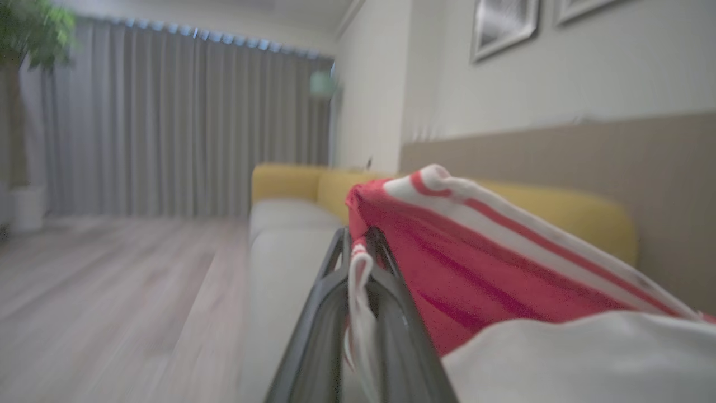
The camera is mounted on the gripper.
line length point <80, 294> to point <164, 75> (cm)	248
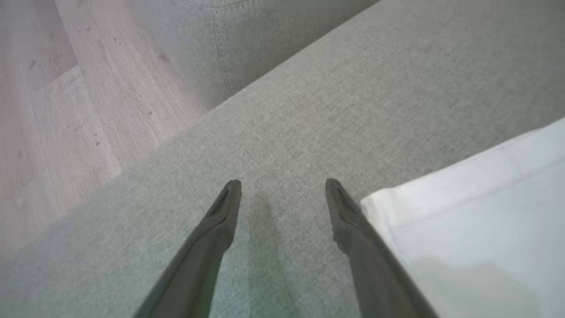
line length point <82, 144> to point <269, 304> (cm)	73
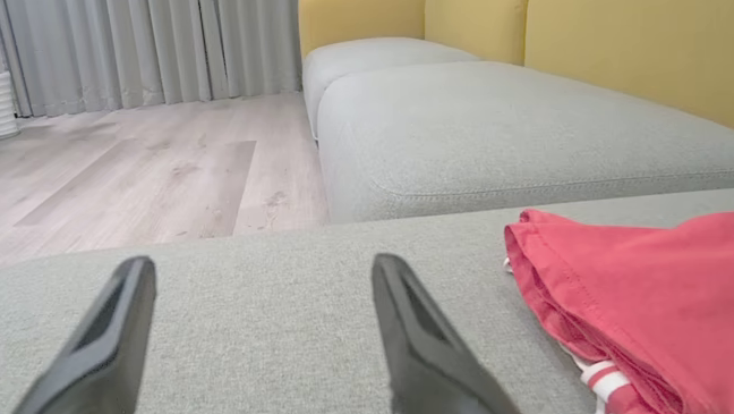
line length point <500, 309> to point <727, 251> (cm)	12
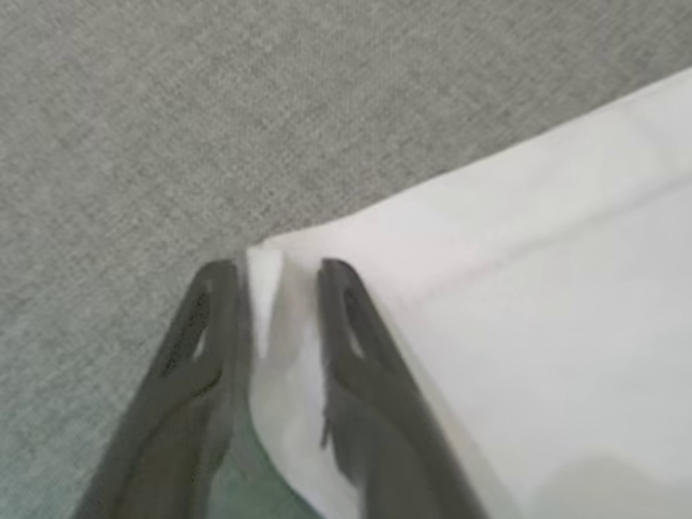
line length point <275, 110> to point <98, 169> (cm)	3
